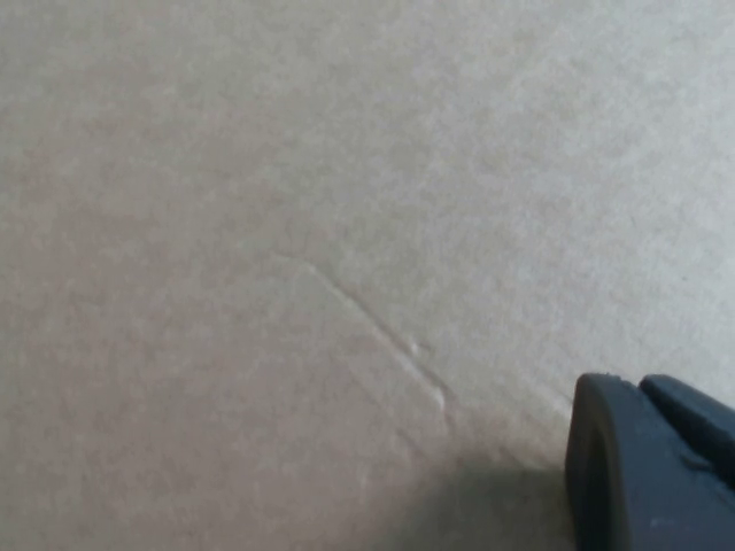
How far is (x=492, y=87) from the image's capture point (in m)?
0.158

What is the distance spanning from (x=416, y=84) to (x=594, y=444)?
91 mm

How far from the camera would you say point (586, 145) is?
0.153m

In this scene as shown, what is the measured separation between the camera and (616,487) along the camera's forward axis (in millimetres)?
85

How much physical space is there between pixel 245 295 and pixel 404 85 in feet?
0.205

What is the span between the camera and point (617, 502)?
0.081m

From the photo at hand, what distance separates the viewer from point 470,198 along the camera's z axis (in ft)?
0.473

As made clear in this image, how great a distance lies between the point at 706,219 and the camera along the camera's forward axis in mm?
145

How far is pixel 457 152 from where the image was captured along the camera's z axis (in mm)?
149

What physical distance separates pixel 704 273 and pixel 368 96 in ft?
0.260

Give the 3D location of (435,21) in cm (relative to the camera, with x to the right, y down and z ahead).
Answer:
(1.6, -6.2, 16.7)

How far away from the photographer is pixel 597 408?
0.344 ft

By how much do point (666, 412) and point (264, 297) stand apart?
0.071 meters

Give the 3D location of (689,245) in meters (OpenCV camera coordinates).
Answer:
(0.065, -0.008, 0.143)

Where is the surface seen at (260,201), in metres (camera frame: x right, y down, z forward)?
(-0.022, -0.016, 0.140)

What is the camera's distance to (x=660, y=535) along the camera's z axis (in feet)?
0.239

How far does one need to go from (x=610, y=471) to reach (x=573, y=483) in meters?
0.027
